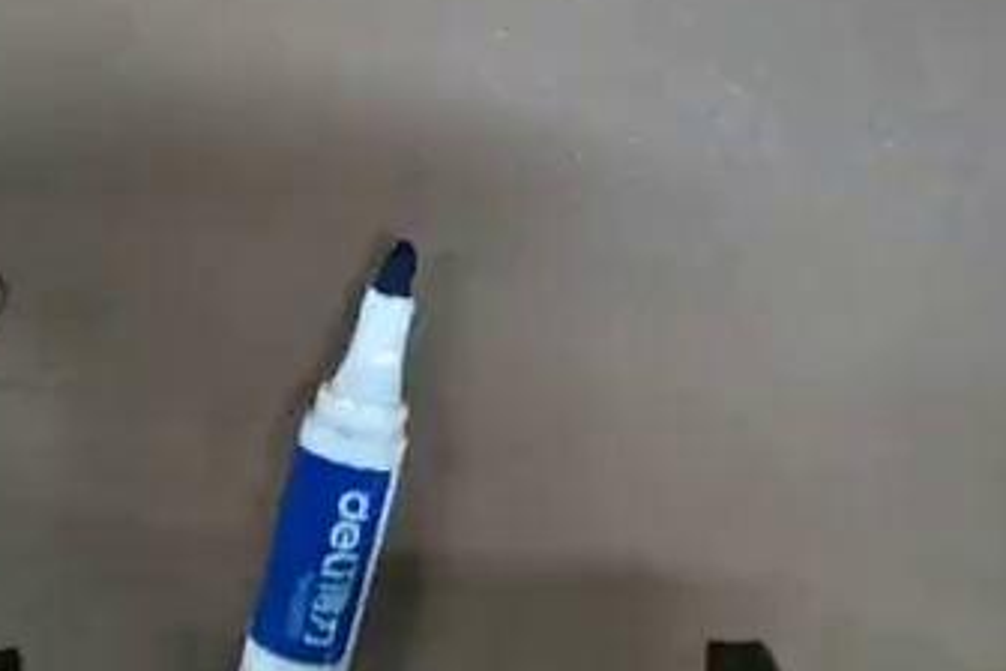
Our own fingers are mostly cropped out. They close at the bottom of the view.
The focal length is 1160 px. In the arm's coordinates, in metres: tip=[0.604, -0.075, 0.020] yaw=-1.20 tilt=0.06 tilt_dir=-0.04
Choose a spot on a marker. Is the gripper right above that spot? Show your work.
Marker: pixel (339, 489)
Where the gripper would land: (380, 617)
Error right in the image ≈ -0.005 m
Error up in the image ≈ 0.023 m
Image right, in the arm's axes = (cos(yaw), sin(yaw)) = (cos(-1.20), sin(-1.20)) = (0.362, -0.932)
Image up, in the arm's axes = (-sin(yaw), cos(yaw)) = (0.932, 0.362)
Move = error right × image right + error up × image up = -0.005 × (0.362, -0.932) + 0.023 × (0.932, 0.362) = (0.020, 0.013) m
New position = tip + move = (0.604, -0.075) + (0.020, 0.013) = (0.624, -0.062) m
Length of the move = √(0.020² + 0.013²) = 0.024 m
Lined up (within 0.02 m)? 0.024 ≥ 0.02, so no
